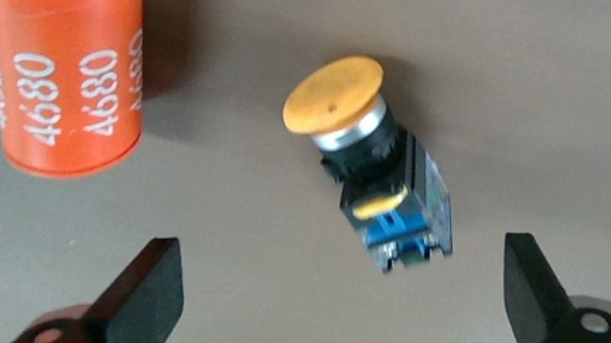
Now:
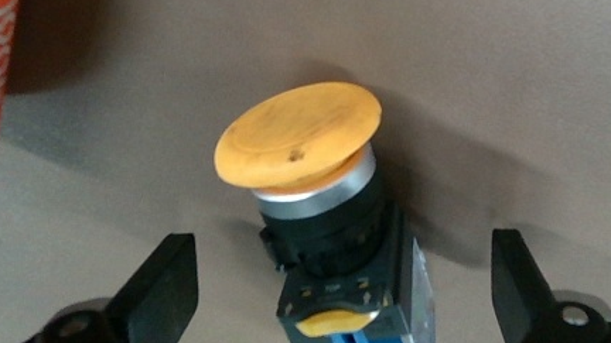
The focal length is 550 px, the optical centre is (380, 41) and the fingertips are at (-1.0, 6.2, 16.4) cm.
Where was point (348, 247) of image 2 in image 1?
[377, 160]
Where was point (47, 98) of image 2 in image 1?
[166, 98]
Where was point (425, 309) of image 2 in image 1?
[439, 197]
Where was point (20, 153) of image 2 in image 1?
[154, 139]
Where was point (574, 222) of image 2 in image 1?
[535, 124]
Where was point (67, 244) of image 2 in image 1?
[195, 196]
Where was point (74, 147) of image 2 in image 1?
[187, 129]
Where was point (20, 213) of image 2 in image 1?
[160, 180]
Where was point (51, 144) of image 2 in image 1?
[172, 130]
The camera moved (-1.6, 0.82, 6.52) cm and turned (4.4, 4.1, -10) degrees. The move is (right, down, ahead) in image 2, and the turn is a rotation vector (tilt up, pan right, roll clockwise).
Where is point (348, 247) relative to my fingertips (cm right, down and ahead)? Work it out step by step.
Same point in image 1: (377, 160)
Lens distortion: small
Without the rotation = (377, 160) rotated by (-4.4, -4.1, 10) degrees = (312, 200)
Parallax in y = 200 - 247 = -47 px
Pixels from centre = 200 - 41 = 159 px
Depth = (focal length * move down - pixels from centre * move ahead) / parallax = (550 * 0.82 - 159 * 6.52) / (-47) = (451 - 1036.68) / (-47) = -585.68 / (-47) = 12.5 cm
Right of the camera = (x - centre x) * depth / focal length = (348 - 380) * 12.5 / 550 = -0.7 cm
Down from the camera = (y - centre y) * depth / focal length = (247 - 41) * 12.5 / 550 = 4.7 cm
From the fingertips = (right, down, depth) - fingertips = (-0.7, 4.7, 12.5) - (-1.0, 6.2, 16.4) = (0.3, -1.5, -3.9) cm
If I closed now, would that point be between the fingertips? no
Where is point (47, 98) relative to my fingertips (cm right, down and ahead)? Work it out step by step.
Same point in image 1: (166, 98)
Lens distortion: small
Without the rotation = (166, 98) rotated by (-4.4, -4.1, 10) degrees = (107, 100)
Parallax in x = 107 - 47 = 60 px
Pixels from centre = 107 - 380 = -273 px
Depth = (focal length * move right - pixels from centre * move ahead) / parallax = (550 * (-1.6) - (-273) * 6.52) / 60 = (-880 - (-1779.96)) / 60 = 899.96 / 60 = 15.0 cm
Right of the camera = (x - centre x) * depth / focal length = (47 - 380) * 15.0 / 550 = -9.1 cm
Down from the camera = (y - centre y) * depth / focal length = (98 - 41) * 15.0 / 550 = 1.6 cm
From the fingertips = (right, down, depth) - fingertips = (-9.1, 1.6, 15.0) - (-1.0, 6.2, 16.4) = (-8.1, -4.6, -1.4) cm
If I closed now, would that point be between the fingertips? no
